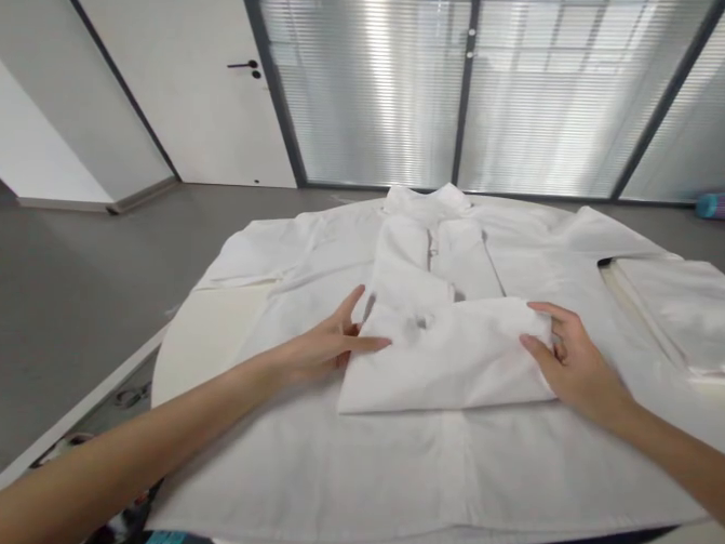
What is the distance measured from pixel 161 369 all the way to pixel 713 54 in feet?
12.29

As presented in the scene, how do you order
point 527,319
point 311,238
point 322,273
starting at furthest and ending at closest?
point 311,238 > point 322,273 > point 527,319

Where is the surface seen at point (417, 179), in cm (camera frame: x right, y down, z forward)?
(95.2, -212.7, 567.3)

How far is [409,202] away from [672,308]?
0.51 m

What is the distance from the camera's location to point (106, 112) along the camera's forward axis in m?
2.11

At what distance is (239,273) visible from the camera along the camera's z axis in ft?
1.98

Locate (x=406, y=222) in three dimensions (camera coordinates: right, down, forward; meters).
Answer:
(0.082, -0.122, 0.615)

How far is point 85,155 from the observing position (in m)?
2.23

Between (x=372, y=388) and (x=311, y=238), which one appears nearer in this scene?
(x=372, y=388)

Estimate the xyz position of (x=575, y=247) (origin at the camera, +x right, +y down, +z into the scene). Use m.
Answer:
(0.375, -0.056, 0.547)

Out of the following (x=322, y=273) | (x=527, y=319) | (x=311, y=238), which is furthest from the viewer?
(x=311, y=238)

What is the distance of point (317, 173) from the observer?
330.4cm

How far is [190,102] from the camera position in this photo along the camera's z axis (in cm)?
213.0

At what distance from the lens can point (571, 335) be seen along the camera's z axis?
30.1 cm

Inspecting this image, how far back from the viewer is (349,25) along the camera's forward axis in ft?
8.47

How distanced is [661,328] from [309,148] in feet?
11.02

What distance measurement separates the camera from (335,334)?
39.5 cm

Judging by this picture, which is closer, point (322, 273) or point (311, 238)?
point (322, 273)

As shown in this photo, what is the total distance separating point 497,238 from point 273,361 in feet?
1.45

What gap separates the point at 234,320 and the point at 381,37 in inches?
149.29

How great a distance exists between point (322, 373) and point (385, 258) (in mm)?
246

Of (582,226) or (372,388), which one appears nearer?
(372,388)

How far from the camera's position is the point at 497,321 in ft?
1.20
